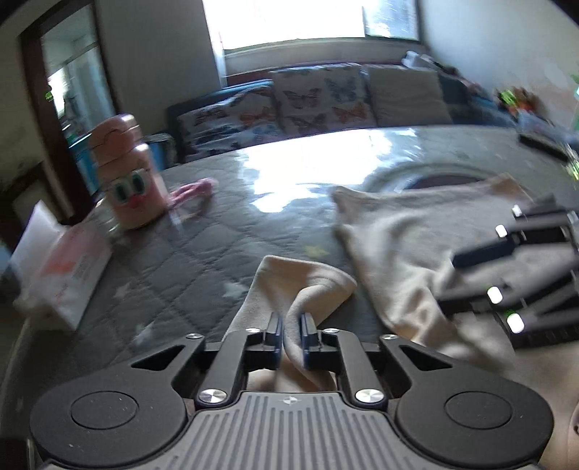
Operator: Estimate depth: pixel (314,184). Measure in m.
Robot: 0.3 m.
Operator: Checking: how far is pixel (180,59) from pixel (415,372) in m?
Robot: 2.1 m.
Operator: Pixel (445,83) is it farther from camera than pixel (415,372)?
Robot: Yes.
